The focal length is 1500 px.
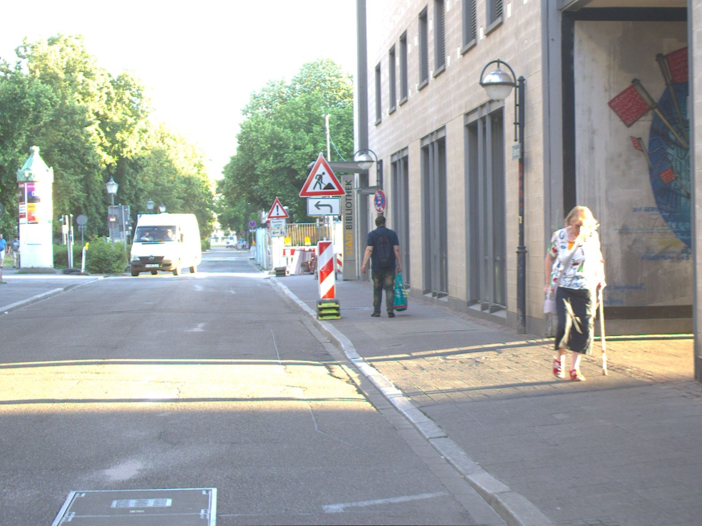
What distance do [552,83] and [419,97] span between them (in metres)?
14.5

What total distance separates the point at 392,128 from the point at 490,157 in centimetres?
1496

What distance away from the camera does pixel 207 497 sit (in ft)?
29.5

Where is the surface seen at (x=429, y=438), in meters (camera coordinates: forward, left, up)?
(11.69, -0.61, -1.35)

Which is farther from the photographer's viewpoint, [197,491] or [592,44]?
[592,44]

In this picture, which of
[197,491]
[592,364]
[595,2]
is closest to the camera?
[197,491]

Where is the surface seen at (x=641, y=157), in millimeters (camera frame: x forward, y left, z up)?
(19344, -3741, 1350)

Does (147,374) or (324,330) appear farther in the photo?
(324,330)

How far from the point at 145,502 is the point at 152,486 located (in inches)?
20.8

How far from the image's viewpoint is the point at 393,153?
1607 inches

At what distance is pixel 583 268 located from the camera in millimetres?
14250

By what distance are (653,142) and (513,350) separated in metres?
3.33

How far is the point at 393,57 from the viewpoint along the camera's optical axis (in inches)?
1575

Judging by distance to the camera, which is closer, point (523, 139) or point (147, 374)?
point (147, 374)

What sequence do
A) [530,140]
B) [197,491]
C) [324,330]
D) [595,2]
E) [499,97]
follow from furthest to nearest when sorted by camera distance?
[324,330]
[499,97]
[530,140]
[595,2]
[197,491]

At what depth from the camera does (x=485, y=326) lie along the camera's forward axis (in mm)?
22632

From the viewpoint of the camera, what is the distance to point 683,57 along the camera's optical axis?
63.4 feet

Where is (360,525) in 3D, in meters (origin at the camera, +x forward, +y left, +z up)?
(8.14, -0.05, -1.41)

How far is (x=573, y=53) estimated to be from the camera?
19.2 meters

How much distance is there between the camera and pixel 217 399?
1423 centimetres

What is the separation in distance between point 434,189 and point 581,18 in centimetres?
1278

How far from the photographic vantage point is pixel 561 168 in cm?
1928

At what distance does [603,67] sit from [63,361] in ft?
25.6
